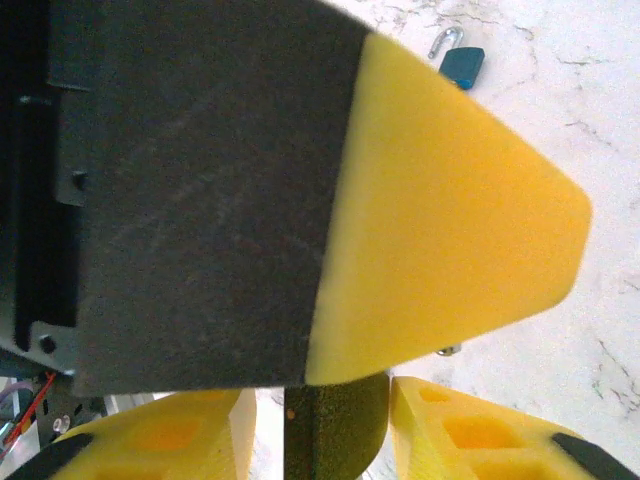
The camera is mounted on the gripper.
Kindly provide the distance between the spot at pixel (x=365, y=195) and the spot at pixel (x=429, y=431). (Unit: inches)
It's about 1.9 in.

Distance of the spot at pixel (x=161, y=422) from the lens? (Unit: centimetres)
Roughly 7.1 cm from the viewpoint.

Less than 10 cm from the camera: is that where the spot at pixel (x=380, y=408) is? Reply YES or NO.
YES

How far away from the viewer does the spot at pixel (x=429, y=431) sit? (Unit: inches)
It's 2.6 in away.

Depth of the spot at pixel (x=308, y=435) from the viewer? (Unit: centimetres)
The depth is 6.9 cm.

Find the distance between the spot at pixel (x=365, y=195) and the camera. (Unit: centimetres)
About 3.6 cm.

